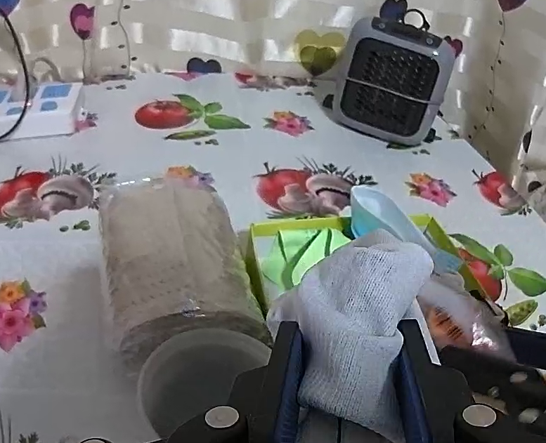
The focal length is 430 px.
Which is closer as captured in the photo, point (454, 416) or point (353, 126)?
point (454, 416)

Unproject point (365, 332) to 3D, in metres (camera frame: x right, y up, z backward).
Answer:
(0.021, -0.025, -0.095)

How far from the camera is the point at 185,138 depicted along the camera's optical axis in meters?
0.396

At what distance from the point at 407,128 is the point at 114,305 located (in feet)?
1.108

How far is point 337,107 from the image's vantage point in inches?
17.41

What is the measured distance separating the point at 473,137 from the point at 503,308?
372mm

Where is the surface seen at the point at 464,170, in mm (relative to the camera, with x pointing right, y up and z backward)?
(202, 55, -425)

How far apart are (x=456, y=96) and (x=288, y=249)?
430mm

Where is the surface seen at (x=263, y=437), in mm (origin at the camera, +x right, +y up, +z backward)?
(-3, -40, -74)

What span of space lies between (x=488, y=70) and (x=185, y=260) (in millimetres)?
505

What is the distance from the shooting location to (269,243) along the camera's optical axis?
0.921 ft

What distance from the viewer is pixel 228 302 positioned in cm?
19.6

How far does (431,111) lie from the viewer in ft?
1.331

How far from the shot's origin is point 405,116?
415 millimetres

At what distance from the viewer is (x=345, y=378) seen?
91 mm

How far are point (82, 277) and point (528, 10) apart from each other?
1.792ft

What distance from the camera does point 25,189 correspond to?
1.032 feet

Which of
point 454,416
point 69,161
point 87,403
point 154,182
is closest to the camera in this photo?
point 454,416

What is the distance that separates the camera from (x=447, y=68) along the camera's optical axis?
377 mm

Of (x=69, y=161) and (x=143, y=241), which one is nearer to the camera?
(x=143, y=241)

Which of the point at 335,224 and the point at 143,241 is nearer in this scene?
the point at 143,241

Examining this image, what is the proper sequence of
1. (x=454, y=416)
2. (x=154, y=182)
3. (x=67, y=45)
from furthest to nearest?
(x=67, y=45), (x=154, y=182), (x=454, y=416)

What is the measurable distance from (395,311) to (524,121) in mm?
512
